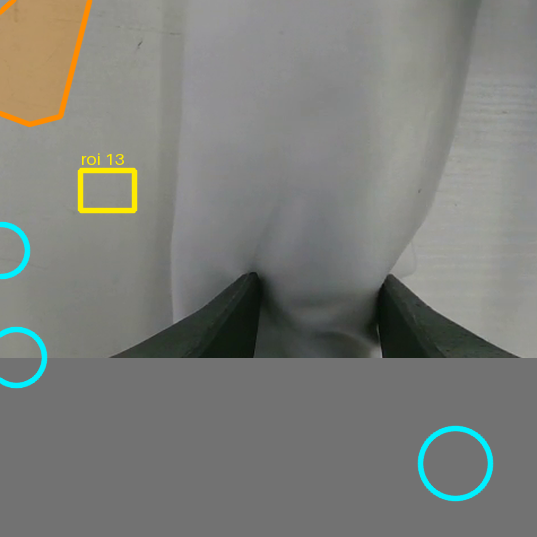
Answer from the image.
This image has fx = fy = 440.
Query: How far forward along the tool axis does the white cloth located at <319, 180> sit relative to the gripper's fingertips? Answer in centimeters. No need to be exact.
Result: 4 centimetres
